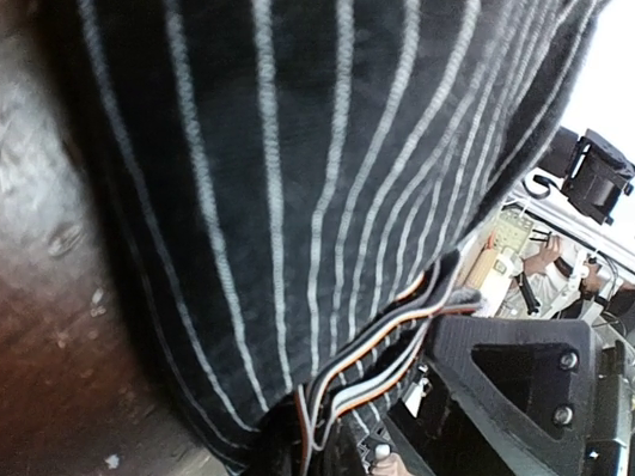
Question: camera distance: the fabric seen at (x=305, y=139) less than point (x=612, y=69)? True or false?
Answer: True.

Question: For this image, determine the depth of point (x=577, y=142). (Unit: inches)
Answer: 16.3 in.

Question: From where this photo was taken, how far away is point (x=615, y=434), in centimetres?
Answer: 10.1 cm.

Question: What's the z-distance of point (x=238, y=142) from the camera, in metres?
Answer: 0.036 m.

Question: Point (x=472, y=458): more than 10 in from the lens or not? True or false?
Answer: False.

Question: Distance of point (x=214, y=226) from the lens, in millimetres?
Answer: 41 mm.

